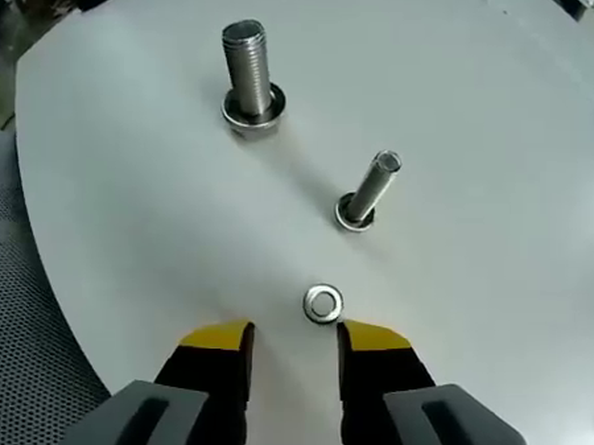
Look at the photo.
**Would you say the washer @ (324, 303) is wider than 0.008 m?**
yes

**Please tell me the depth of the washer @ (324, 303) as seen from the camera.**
12.8 cm

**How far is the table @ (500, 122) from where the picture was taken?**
16.7 cm

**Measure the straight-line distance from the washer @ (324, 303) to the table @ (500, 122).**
19.5 cm

